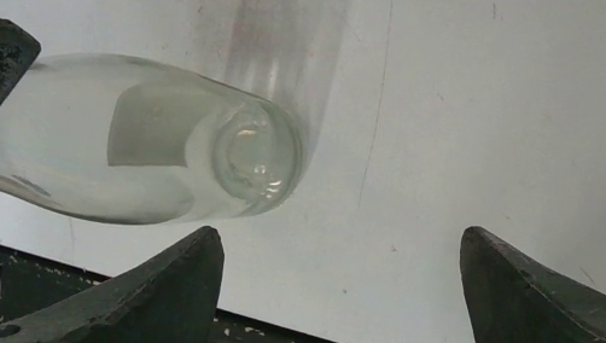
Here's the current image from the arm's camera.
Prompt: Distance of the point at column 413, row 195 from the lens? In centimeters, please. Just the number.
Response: 33.6

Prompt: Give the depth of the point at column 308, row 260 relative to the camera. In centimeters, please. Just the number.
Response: 36.3

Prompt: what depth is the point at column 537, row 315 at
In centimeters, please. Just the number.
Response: 8.7

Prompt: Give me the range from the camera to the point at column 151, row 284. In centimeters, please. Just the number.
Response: 10.3

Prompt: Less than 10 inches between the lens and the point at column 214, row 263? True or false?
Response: true

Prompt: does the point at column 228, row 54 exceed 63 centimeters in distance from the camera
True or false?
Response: false

